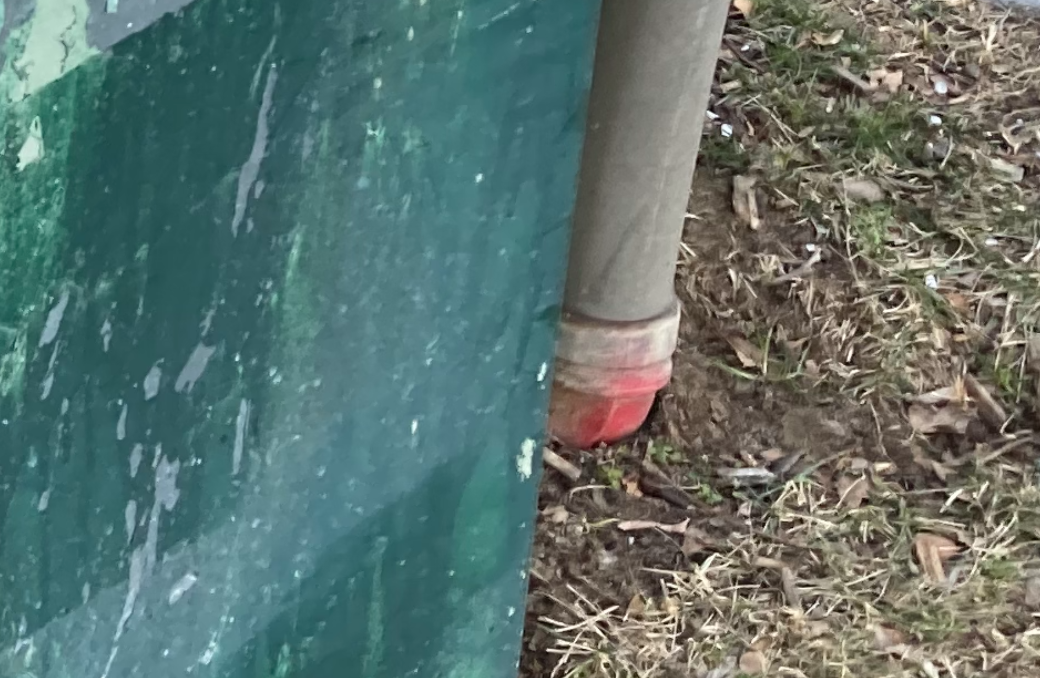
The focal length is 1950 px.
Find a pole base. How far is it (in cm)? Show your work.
Location: (609, 375)
Endpoints: (556, 438), (676, 299)
Apparent span = sqrt((676 - 556)^2 + (438 - 299)^2) = 184 px
Physical span ≈ 13.2 cm
Depth = focal length * physical span / apparent span = 1950 * 13.2 / 184 = 139.9 cm
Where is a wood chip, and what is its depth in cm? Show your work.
Location: (653, 526)
Endpoints: (618, 525), (687, 526)
Apparent span = sqrt((687 - 618)^2 + (526 - 525)^2) = 69 px
Physical span ≈ 5.2 cm
Depth = focal length * physical span / apparent span = 1950 * 5.2 / 69 = 147.0 cm
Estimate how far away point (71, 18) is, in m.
0.863
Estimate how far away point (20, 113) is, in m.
0.863
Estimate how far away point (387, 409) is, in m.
1.035
